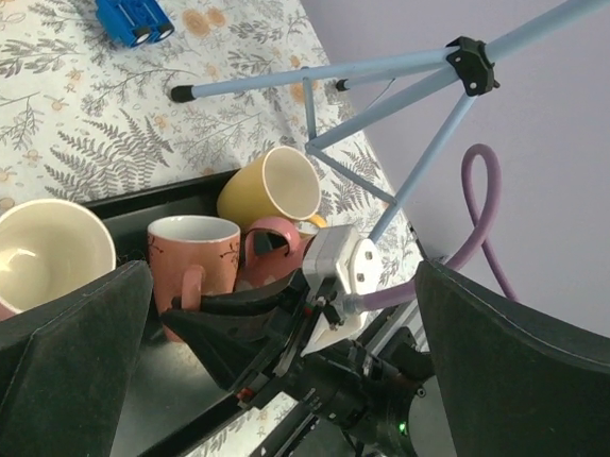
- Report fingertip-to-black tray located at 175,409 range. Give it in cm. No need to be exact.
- My estimate: 35 cm.
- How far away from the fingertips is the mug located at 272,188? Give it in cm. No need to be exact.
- Roughly 33 cm.
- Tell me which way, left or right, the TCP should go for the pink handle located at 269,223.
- That's left.
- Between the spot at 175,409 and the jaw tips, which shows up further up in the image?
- The jaw tips are further up in the image.
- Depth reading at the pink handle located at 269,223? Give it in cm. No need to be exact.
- It's about 44 cm away.
